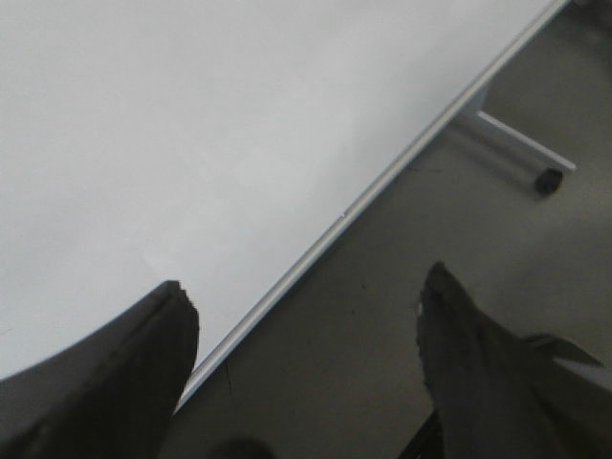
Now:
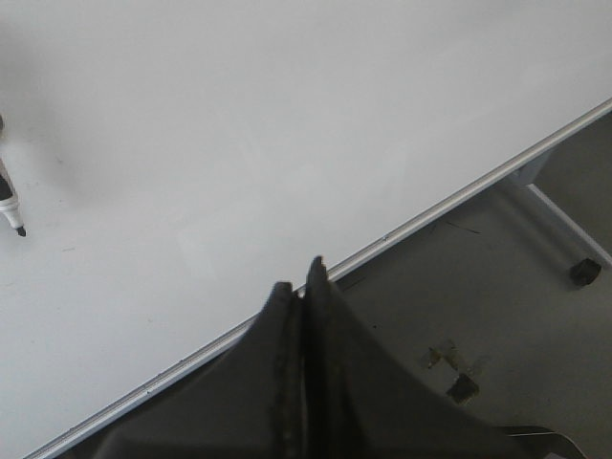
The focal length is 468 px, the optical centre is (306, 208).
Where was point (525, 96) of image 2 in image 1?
[450, 34]
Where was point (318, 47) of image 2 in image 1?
[224, 40]
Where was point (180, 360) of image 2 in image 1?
hidden
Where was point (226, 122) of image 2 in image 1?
[146, 146]
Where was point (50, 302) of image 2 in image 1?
hidden
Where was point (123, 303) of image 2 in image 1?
hidden
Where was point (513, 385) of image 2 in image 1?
[506, 307]
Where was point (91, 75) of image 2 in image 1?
out of view
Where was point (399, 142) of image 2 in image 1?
[335, 116]
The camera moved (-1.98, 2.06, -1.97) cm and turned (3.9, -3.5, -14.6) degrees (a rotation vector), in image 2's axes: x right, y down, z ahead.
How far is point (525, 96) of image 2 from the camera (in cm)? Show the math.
Match in image 1: (450, 34)
Lens distortion: small
Corrected for the turn = (450, 34) rotated by (-3.9, 3.5, 14.6) degrees = (514, 111)
Parallax in y = 111 - 96 = 15 px
Pixels from centre = 111 - 208 = -97 px
Depth = (focal length * move down - pixels from centre * move ahead) / parallax = (468 * 2.06 - (-97) * (-1.97)) / 15 = (964.08 - 191.09) / 15 = 772.99 / 15 = 51.5 cm
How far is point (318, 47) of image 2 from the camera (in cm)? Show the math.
Match in image 1: (224, 40)
Lens distortion: small
Corrected for the turn = (224, 40) rotated by (-3.9, 3.5, 14.6) degrees = (294, 65)
Parallax in x = 294 - 318 = -24 px
Pixels from centre = 294 - 306 = -12 px
Depth = (focal length * move right - pixels from centre * move ahead) / parallax = (468 * (-1.98) - (-12) * (-1.97)) / (-24) = (-926.64 - 23.64) / (-24) = -950.28 / (-24) = 39.6 cm
